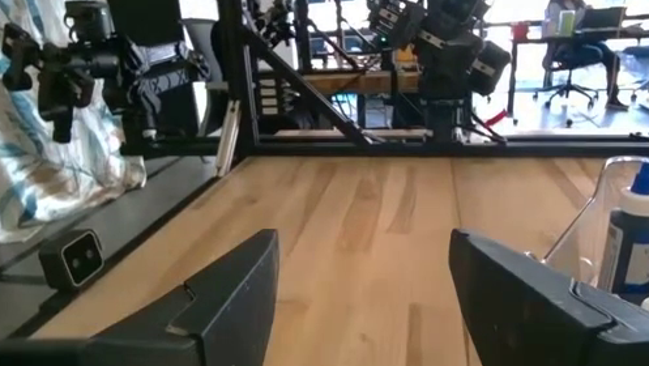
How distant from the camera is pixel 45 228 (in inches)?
104.34

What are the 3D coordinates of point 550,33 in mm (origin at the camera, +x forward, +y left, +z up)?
(3628, -1975, 1306)

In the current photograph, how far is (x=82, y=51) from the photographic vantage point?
0.724 m

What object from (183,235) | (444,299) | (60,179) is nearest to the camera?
(444,299)

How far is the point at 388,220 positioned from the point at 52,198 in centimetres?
283.0

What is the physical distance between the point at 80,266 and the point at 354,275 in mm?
272

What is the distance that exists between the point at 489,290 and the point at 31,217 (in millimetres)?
3111

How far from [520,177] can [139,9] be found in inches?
118.91

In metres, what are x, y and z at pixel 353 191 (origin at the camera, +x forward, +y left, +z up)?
(0.623, -0.043, -0.012)

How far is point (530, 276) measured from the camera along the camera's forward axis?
0.247 ft

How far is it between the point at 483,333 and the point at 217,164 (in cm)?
67.9

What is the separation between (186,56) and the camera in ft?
3.202

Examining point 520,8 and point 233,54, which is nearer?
point 233,54

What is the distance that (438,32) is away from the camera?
1.871ft

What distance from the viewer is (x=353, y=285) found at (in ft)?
1.324

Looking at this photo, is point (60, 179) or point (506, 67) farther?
point (60, 179)

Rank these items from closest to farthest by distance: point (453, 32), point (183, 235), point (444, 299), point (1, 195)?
point (444, 299) → point (183, 235) → point (453, 32) → point (1, 195)

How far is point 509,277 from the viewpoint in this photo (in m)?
0.076

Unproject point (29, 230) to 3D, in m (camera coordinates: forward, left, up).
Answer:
(2.589, 1.781, -0.288)

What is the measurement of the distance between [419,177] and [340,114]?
0.708 ft

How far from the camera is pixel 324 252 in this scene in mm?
464

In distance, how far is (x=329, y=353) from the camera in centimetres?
32.5

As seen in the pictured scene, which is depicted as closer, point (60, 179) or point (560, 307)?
point (560, 307)
